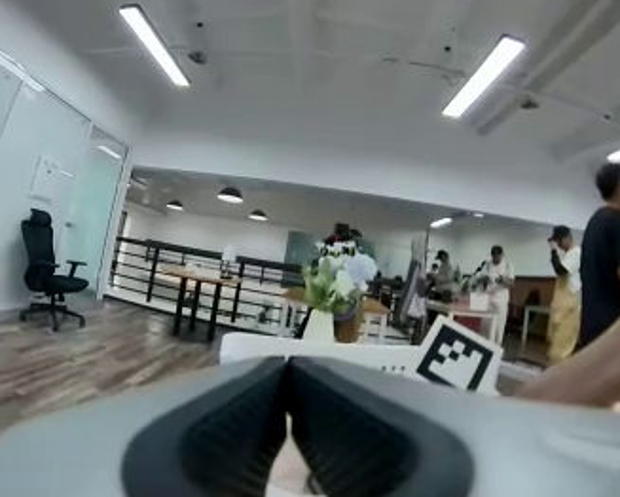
Prompt: Which is closer to where the photo was taken from, the spot at pixel (230, 224) or the spot at pixel (61, 342)? Use a full sentence.
Response: Measured from the camera, the closer of the spot at pixel (230, 224) and the spot at pixel (61, 342) is the spot at pixel (61, 342).

Prompt: which is deeper the spot at pixel (395, 359) or the spot at pixel (59, 291)
Use a full sentence.
Response: Between the spot at pixel (395, 359) and the spot at pixel (59, 291), the more distant from the lens is the spot at pixel (59, 291).

Prompt: Could you tell me how far apart the spot at pixel (59, 90) and the spot at pixel (230, 224) really are? Roughly is fine. Use a full sentence.
Response: The distance of the spot at pixel (59, 90) from the spot at pixel (230, 224) is about 10 feet.

Prompt: The spot at pixel (317, 336) — depth? Roughly is fine. Use a full sentence.
Response: The camera sees the spot at pixel (317, 336) at a depth of 2 feet.

Prompt: I want to know how far the spot at pixel (59, 90) is from the camera. Roughly is fine. Use a full sentence.
Response: From the lens, the spot at pixel (59, 90) is about 7 feet away.

Prompt: Checking: how far is the spot at pixel (194, 145) from my camera right now? Roughly is fine. Use a full sentence.
Response: The range from the camera to the spot at pixel (194, 145) is 12 feet.

Prompt: dist the spot at pixel (395, 359) to the spot at pixel (61, 342)? Roughly is fine. Use a full sentence.
Response: distance from the spot at pixel (395, 359) to the spot at pixel (61, 342) is roughly 9 feet

